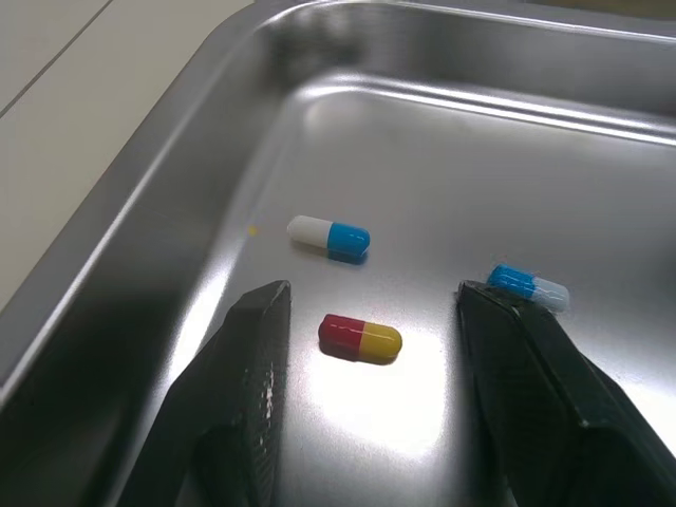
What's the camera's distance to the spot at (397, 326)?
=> 4.0 inches
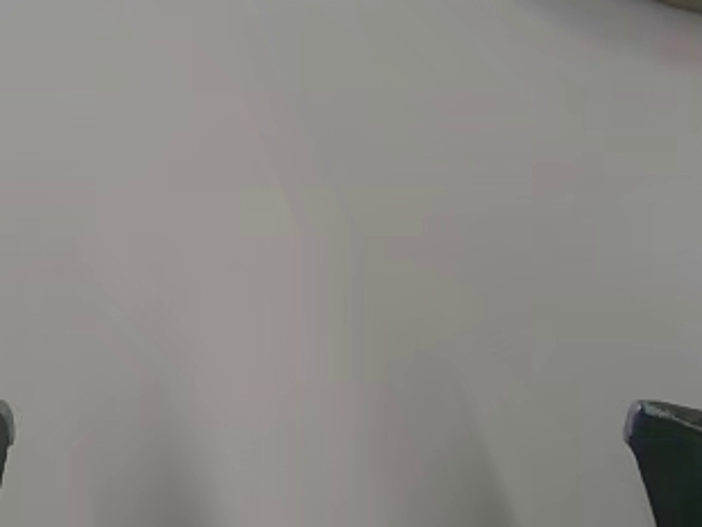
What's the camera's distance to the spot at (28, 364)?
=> 5.9 inches
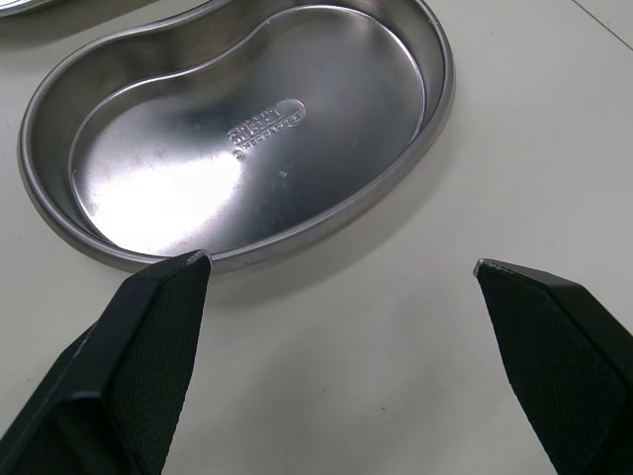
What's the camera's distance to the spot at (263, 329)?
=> 5.4 inches
